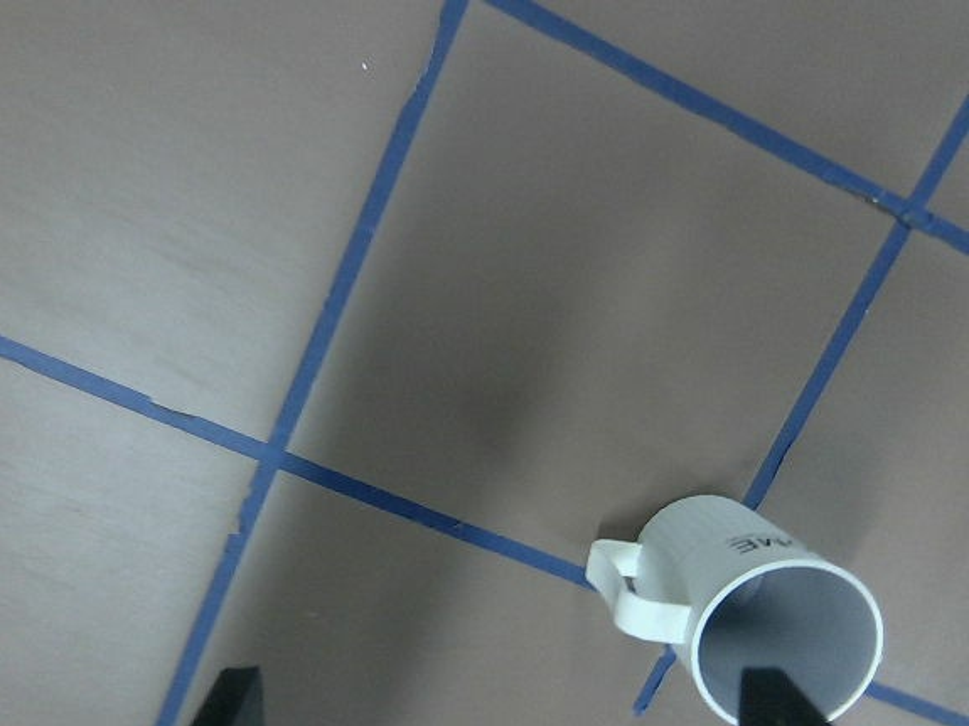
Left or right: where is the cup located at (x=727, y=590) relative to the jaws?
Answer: right
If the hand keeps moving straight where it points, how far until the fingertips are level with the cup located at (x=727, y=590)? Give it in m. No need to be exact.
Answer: 0.18 m
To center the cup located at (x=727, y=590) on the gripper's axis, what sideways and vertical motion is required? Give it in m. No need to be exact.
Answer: right by 0.12 m, down by 0.04 m
